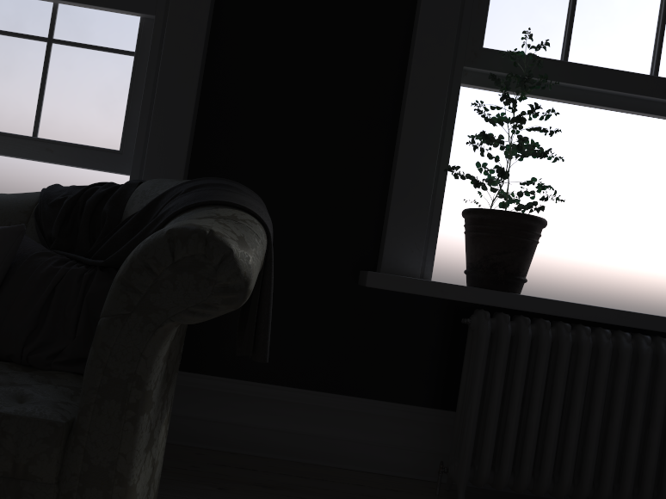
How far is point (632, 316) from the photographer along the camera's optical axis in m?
3.35

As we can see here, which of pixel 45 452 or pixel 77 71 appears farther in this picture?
pixel 77 71

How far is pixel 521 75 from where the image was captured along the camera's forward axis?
11.6ft

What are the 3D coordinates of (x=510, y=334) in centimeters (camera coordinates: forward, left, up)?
(322, -74, -36)

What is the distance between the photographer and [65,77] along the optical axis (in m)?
3.45

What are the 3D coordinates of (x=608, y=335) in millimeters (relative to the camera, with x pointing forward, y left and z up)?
(3259, -1161, -365)

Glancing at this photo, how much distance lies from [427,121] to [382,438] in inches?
57.6

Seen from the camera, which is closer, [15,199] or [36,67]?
[15,199]

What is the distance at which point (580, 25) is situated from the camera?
3.58 meters

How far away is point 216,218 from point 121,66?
5.71 feet

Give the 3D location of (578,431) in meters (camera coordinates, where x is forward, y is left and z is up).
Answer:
(3.23, -1.03, -0.76)

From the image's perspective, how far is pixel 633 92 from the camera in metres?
3.57

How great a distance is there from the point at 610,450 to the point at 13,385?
242 cm

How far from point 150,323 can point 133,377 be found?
0.14 meters

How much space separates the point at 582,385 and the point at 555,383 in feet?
0.35

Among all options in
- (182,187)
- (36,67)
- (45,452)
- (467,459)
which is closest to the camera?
(45,452)

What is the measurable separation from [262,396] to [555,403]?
1.28 m

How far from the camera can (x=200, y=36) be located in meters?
3.39

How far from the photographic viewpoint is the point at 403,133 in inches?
136

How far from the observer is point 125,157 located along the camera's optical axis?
11.3ft

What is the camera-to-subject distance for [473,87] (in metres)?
3.59

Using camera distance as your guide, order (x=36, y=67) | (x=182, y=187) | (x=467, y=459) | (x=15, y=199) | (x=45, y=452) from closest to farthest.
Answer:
(x=45, y=452), (x=182, y=187), (x=15, y=199), (x=467, y=459), (x=36, y=67)
